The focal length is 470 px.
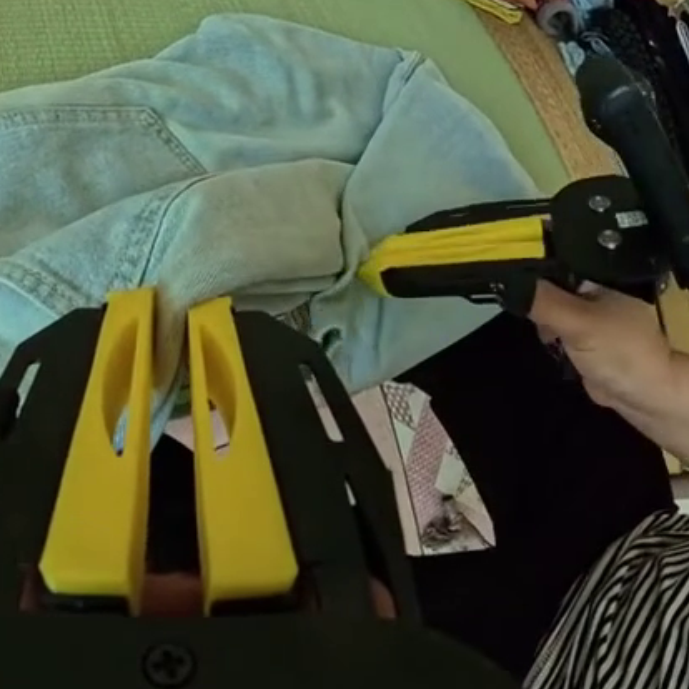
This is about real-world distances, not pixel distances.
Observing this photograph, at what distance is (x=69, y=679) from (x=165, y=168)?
30.7 cm

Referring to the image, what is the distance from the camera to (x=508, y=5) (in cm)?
85.9

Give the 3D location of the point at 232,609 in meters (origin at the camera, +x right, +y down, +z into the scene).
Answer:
(-0.014, 0.040, 0.063)

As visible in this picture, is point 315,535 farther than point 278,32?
No

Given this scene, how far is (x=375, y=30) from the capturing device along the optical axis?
55.8cm

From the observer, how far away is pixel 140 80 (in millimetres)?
283

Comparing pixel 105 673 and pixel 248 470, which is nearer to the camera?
pixel 105 673

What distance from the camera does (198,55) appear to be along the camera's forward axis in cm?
33.2

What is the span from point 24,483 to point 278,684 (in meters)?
0.050

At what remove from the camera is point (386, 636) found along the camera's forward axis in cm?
5.8

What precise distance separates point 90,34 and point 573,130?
37.97 inches

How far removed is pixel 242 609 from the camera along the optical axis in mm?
64

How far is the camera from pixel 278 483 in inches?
3.09

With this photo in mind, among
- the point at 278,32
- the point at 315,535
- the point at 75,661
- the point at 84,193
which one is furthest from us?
the point at 278,32

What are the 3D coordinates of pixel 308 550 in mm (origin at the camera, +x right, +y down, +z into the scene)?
(-4, 32, 70)

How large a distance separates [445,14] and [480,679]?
2.979ft

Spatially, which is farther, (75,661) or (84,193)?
(84,193)

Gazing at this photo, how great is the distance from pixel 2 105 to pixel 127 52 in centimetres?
15.5

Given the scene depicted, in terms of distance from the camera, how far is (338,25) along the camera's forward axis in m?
0.510

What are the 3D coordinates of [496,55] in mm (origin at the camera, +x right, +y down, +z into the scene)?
(324, -517, 789)

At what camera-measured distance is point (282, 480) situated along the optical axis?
79 millimetres

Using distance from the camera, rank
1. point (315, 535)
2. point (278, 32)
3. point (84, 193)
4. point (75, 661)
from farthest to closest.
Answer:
point (278, 32) → point (84, 193) → point (315, 535) → point (75, 661)

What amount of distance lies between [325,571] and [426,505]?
1.310 m
